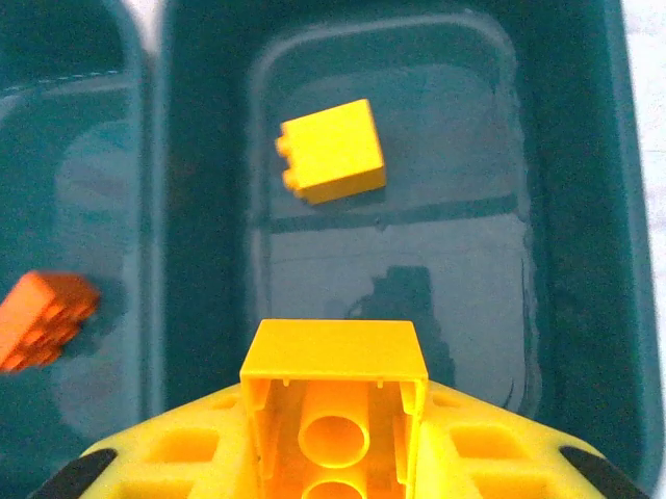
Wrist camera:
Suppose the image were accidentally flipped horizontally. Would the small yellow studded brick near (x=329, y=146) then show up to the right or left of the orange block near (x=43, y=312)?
left
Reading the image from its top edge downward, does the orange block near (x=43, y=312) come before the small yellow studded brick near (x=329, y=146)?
no
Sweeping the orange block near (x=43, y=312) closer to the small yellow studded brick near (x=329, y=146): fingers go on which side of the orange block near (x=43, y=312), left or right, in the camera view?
left
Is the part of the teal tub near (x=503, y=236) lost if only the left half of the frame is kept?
yes
